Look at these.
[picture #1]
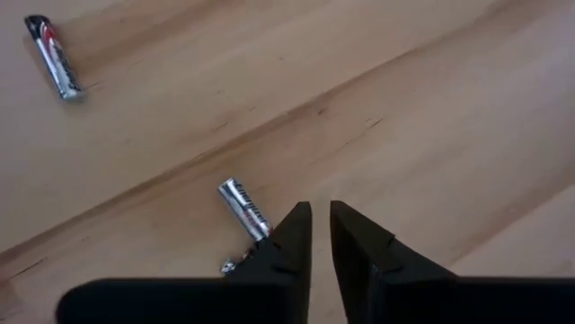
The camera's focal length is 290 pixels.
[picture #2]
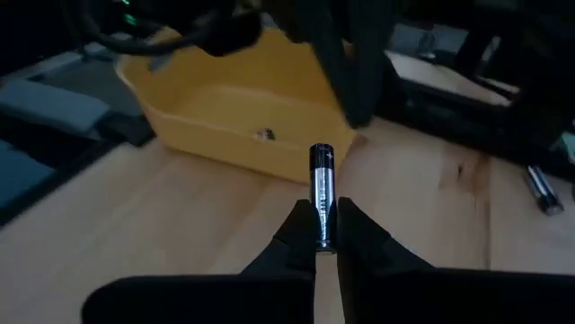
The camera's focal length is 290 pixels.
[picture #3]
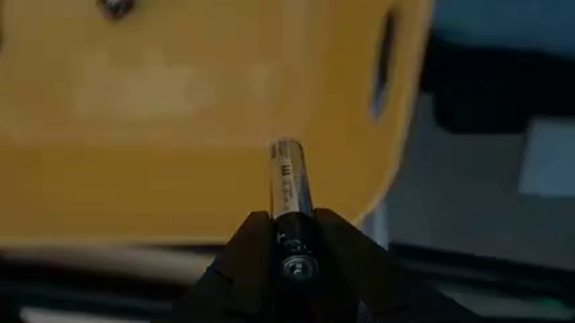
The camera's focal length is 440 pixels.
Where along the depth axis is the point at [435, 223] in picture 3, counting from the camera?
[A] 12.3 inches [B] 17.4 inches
A
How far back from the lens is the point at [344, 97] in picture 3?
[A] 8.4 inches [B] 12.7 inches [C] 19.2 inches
A
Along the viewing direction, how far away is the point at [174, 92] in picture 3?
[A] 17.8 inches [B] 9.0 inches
B
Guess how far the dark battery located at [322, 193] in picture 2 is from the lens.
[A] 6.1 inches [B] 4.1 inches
B
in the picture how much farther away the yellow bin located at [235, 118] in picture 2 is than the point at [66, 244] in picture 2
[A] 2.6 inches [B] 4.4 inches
B
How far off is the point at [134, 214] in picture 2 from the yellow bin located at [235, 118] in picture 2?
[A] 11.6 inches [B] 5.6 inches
B
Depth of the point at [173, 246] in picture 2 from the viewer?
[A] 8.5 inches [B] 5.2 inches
A
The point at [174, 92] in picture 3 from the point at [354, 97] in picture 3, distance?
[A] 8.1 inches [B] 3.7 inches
B
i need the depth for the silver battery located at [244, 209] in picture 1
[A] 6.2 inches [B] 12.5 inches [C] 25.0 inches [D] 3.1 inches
A
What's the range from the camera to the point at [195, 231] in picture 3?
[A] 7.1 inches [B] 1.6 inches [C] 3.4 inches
A
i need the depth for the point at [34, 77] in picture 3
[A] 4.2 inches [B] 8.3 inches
B
